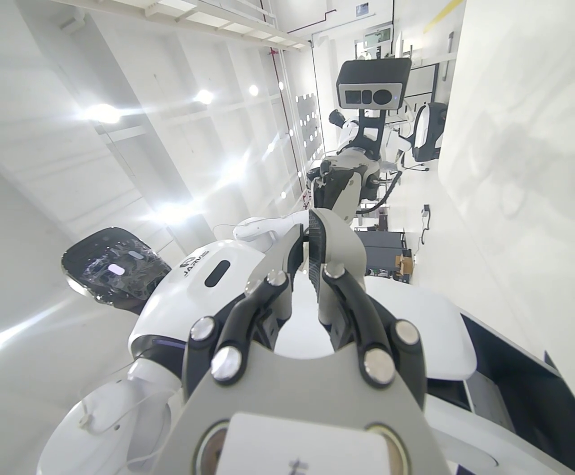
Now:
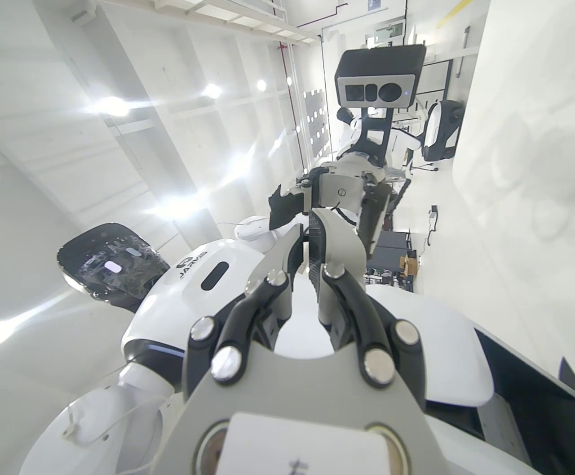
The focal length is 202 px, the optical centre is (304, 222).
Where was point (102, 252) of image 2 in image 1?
[105, 256]
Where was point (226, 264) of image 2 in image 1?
[228, 263]
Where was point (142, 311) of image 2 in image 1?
[147, 310]
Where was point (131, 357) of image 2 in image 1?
[139, 353]
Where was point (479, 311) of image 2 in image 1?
[473, 306]
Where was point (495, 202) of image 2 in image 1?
[473, 196]
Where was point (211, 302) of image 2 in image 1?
[215, 298]
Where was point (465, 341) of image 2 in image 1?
[451, 325]
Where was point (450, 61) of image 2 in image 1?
[436, 65]
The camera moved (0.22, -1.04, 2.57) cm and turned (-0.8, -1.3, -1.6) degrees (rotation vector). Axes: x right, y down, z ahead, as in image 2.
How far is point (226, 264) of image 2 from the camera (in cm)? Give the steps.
Same point in image 1: (228, 263)
Lens distortion: small
Without the rotation = (228, 263) rotated by (0.8, 1.3, 1.6) degrees = (232, 258)
Shift in x = 232 - 226 = 6 px, too small to triangulate
Depth ≈ 41.8 cm
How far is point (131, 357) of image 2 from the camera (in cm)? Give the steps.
Same point in image 1: (139, 353)
Lens distortion: small
Without the rotation = (139, 353) rotated by (0.8, 1.3, 1.6) degrees = (144, 342)
Shift in y = 342 - 357 = -15 px
Pixels from centre = 342 - 222 = 120 px
Depth = (focal length * move down - pixels from centre * move ahead) / shift = (202 * (-1.04) - 120 * 2.57) / (-15) = (-210.08 - 308.4) / (-15) = -518.48 / (-15) = 34.6 cm
